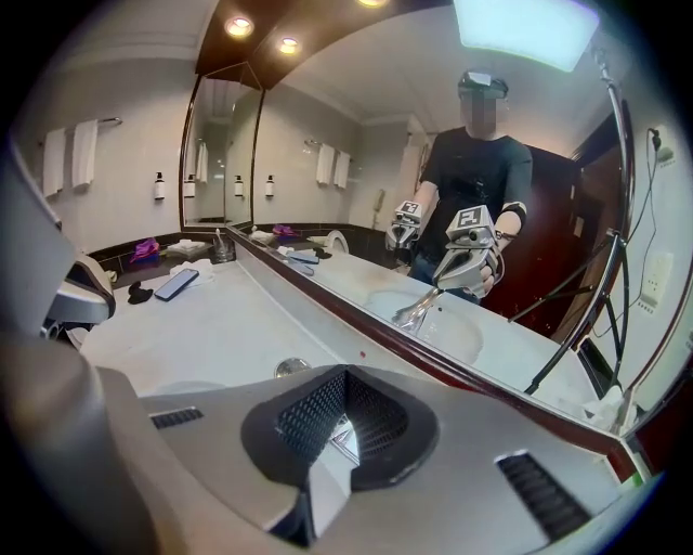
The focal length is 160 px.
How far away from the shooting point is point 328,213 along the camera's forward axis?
1.621 meters

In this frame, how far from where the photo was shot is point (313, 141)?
114.7cm

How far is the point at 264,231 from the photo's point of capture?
123.1 cm

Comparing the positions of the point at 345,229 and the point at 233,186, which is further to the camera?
the point at 345,229

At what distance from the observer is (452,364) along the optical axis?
163 mm

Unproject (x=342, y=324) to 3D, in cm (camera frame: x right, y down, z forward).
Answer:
(-1.1, 7.4, 27.1)

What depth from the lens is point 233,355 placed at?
0.867 feet

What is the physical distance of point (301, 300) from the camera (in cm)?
34.4

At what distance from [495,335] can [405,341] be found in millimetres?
471

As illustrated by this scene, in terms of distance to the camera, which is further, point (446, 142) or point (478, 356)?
point (446, 142)

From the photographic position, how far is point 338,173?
1424 mm

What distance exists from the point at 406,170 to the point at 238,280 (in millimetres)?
1760

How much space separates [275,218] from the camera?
1.253m

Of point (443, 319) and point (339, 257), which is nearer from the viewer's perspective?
point (443, 319)

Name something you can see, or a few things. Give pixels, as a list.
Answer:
- faucet (344, 440)

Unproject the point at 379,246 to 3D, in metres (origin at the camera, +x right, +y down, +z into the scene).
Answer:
(0.339, -0.387, 1.772)

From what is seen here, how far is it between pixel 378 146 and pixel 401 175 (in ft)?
1.332

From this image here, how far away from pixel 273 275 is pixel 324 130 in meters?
1.560
